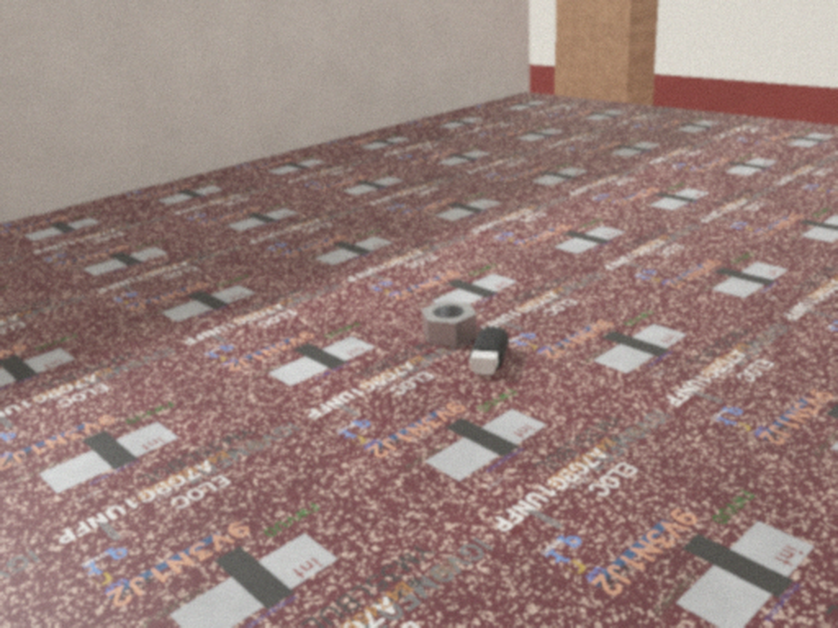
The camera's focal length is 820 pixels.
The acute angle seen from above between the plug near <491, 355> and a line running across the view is 76 degrees.
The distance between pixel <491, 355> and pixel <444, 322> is 6 centimeters.
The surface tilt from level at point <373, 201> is 0 degrees.
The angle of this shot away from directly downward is 65 degrees.
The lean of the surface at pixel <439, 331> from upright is 1 degree.
